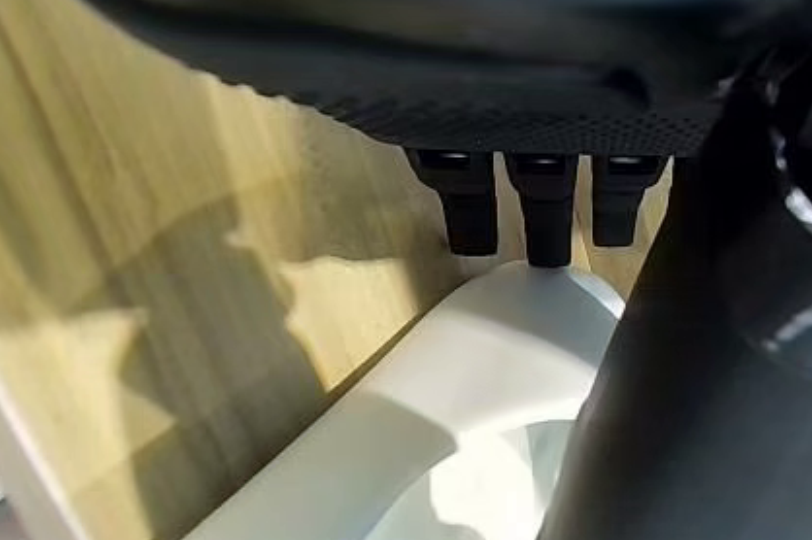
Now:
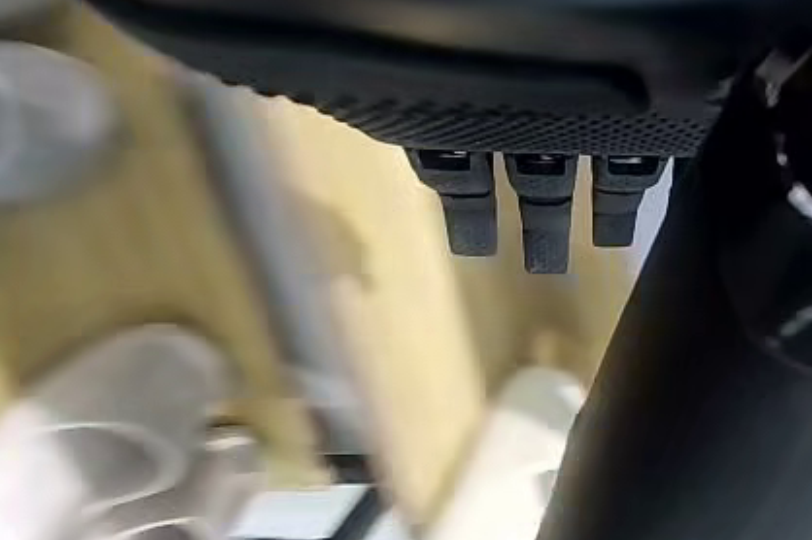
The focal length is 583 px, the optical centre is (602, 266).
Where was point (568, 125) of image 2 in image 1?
on the gripper
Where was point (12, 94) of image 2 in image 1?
out of view
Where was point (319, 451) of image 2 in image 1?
hidden
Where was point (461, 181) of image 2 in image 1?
on the gripper
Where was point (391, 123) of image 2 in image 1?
on the gripper
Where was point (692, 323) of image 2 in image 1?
on the gripper
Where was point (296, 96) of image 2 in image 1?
on the gripper
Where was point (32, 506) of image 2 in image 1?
out of view
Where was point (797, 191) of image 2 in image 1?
on the gripper
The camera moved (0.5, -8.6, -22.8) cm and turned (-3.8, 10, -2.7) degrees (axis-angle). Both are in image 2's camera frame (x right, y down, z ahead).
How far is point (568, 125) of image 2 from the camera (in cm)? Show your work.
Same point in image 1: it moves with the camera, so can't triangulate
Depth ≈ 7.4 cm
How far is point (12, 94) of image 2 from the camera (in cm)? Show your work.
Same point in image 1: out of view, so can't triangulate
Depth ≈ 38.7 cm
